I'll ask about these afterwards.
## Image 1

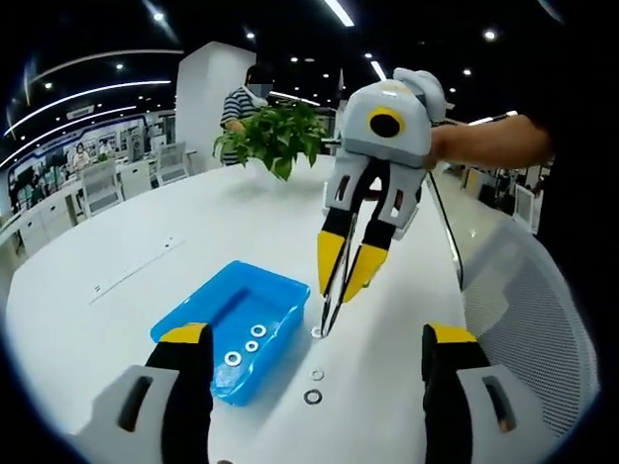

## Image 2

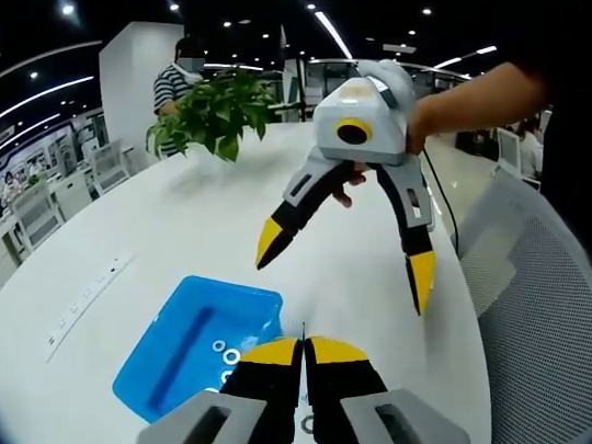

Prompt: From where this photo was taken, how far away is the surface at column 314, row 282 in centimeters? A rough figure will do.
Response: 30

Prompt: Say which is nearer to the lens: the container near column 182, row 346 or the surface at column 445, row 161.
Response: container near column 182, row 346

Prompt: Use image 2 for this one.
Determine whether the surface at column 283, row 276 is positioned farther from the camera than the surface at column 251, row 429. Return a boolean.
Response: True

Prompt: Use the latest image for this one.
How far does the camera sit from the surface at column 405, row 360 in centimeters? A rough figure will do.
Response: 19

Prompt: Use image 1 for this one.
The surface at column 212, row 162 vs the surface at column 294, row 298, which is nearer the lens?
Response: surface at column 294, row 298

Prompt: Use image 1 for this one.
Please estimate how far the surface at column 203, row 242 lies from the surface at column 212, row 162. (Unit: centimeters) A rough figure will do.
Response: 277

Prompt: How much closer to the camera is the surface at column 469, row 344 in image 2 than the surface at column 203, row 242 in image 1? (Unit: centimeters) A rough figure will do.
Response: 24

